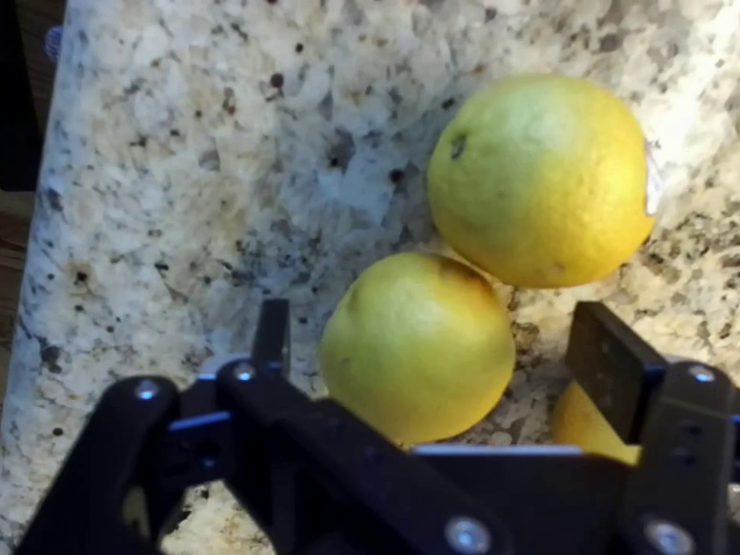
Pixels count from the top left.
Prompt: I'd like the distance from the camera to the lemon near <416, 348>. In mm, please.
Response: approx. 150 mm

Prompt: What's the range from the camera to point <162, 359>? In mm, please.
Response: approx. 200 mm

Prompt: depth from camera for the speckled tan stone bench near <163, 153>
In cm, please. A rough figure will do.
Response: approx. 17 cm

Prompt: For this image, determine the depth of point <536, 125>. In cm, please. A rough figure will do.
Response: approx. 14 cm

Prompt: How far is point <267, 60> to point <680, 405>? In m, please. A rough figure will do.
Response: approx. 0.13 m

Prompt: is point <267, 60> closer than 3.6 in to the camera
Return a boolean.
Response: false

